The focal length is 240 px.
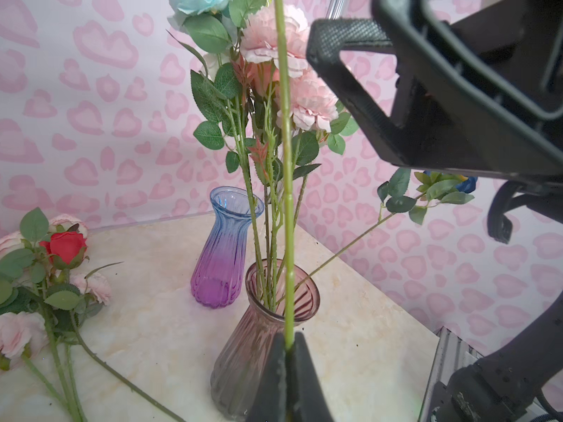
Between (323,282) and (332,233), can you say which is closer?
(323,282)

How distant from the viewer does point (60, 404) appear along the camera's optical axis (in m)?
0.305

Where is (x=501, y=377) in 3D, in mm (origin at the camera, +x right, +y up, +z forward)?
(329, -233, 346)

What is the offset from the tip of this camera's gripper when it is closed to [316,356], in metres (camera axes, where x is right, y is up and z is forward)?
(0.069, -0.224, 0.382)

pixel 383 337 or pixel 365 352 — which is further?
pixel 383 337

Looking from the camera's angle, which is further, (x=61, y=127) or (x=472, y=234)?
(x=472, y=234)

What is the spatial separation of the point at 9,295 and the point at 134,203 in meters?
0.301

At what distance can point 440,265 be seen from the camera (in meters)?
0.686

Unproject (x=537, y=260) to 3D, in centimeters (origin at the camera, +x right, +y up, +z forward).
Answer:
(61.7, -11.0, 55.5)

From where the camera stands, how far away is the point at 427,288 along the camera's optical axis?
71.5cm

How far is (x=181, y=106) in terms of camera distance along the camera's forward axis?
606 mm

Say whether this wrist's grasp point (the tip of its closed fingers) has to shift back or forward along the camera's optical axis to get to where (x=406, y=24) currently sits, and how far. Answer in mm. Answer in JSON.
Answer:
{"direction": "back", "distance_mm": 30}

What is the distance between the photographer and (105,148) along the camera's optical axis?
1.747 feet

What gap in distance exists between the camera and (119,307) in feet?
1.420

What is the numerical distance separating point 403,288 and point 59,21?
1001 mm

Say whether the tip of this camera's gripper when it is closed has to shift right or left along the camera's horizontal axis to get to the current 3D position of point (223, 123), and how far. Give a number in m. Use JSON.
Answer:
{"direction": "left", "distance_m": 0.069}

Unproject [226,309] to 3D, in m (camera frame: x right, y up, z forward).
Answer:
(-0.115, -0.194, 0.501)

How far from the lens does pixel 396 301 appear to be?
0.779 m

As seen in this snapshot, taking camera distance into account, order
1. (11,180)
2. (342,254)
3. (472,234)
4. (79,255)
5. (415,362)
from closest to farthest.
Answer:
(79,255), (11,180), (415,362), (472,234), (342,254)

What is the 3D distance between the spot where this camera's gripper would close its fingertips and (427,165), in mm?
106

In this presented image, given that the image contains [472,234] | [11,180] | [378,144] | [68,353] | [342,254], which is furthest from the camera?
[342,254]

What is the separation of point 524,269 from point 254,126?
733 mm

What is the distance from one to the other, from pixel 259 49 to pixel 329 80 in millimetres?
165

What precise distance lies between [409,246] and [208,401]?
65.6cm

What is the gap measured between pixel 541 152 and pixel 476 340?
2.708 feet

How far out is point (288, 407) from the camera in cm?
6.6

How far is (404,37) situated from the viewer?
0.066 meters
